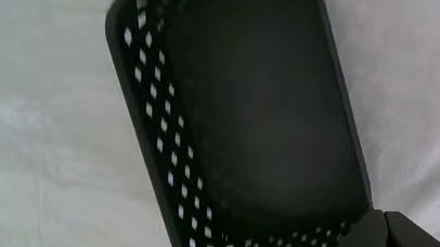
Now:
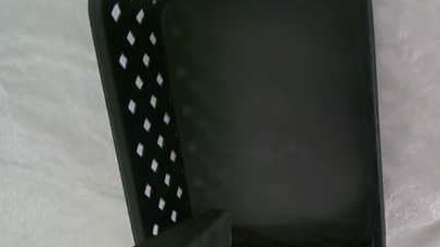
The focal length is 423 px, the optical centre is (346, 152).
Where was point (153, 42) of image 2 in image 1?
[162, 60]
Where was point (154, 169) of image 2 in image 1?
[174, 163]
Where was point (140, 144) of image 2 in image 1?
[159, 140]
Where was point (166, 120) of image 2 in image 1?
[180, 123]
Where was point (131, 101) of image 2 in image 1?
[148, 105]
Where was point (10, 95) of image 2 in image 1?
[59, 126]
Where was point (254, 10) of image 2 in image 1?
[238, 19]
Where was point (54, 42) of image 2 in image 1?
[88, 76]
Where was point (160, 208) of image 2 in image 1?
[184, 196]
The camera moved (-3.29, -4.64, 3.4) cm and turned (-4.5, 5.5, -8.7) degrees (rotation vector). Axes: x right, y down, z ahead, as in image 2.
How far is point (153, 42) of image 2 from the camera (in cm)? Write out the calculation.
Same point in image 1: (162, 60)
Lens distortion: small
Corrected for the turn = (162, 60) rotated by (4.5, -5.5, 8.7) degrees = (127, -13)
Disparity in y = -13 - 42 = -55 px
Pixels from centre = -13 - 152 = -165 px
Depth = (focal length * move down - pixels from centre * move ahead) / disparity = (423 * (-4.64) - (-165) * 3.4) / (-55) = (-1962.72 - (-561)) / (-55) = -1401.72 / (-55) = 25.5 cm
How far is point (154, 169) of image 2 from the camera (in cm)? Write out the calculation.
Same point in image 1: (174, 163)
Lens distortion: small
Corrected for the turn = (174, 163) rotated by (4.5, -5.5, 8.7) degrees = (127, 99)
Disparity in y = 99 - 169 = -70 px
Pixels from centre = 99 - 152 = -53 px
Depth = (focal length * move down - pixels from centre * move ahead) / disparity = (423 * (-4.64) - (-53) * 3.4) / (-70) = (-1962.72 - (-180.2)) / (-70) = -1782.52 / (-70) = 25.5 cm
